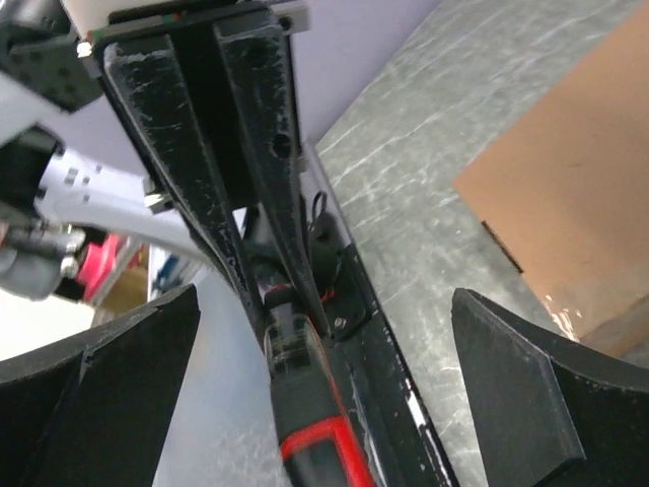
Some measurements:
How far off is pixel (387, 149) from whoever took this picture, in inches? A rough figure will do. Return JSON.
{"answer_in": 24}

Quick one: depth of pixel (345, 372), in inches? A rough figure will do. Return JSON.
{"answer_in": 19}

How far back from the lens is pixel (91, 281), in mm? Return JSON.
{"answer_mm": 1332}

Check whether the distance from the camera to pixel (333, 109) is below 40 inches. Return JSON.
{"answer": true}

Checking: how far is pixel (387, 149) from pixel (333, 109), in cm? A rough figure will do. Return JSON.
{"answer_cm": 19}

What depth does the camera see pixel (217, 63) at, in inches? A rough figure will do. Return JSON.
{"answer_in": 6}

